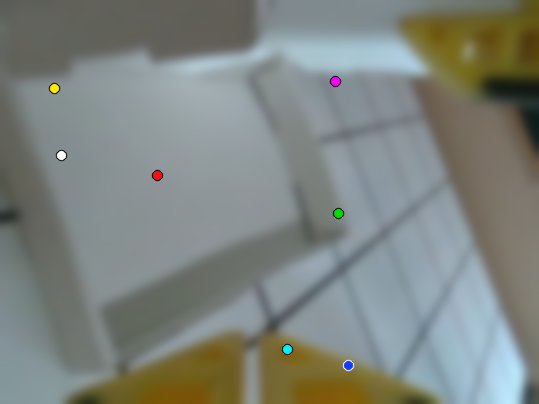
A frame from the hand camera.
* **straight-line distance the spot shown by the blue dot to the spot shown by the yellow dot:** 178 millimeters
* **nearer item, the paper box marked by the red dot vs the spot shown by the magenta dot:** the paper box marked by the red dot
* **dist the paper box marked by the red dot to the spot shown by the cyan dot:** 161 millimeters
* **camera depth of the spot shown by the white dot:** 185 millimeters
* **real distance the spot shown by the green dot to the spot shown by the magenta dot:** 190 millimeters
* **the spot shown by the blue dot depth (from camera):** 76 millimeters
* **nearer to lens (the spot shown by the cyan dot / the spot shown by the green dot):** the spot shown by the cyan dot
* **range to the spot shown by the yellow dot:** 192 millimeters
